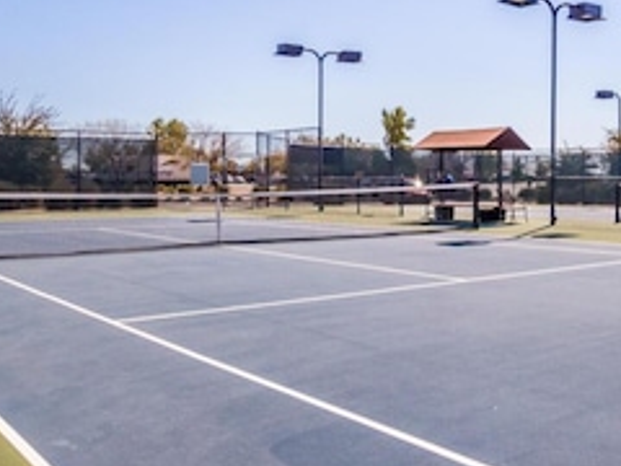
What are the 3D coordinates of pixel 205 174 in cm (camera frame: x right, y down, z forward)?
(-565, -345, 4639)

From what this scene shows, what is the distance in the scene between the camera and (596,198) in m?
38.3

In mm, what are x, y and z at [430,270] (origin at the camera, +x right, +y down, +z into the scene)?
(2031, 586, 13128)

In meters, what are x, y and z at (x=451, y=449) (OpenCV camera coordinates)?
(0.83, 1.22, 4.65)

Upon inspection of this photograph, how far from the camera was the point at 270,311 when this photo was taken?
933cm

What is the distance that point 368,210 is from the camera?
33.6m

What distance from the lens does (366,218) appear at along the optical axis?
2745 centimetres

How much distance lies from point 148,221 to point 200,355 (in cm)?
2023

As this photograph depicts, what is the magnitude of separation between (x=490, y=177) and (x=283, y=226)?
69.7 ft

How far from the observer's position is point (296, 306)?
9.64m

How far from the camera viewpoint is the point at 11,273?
13.4 meters

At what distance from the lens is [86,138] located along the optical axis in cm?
3352

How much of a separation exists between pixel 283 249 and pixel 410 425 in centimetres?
1191

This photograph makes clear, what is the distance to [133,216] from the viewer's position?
2958cm

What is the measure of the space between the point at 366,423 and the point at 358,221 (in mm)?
20852

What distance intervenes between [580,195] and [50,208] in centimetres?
2430

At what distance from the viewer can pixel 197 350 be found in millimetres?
7402
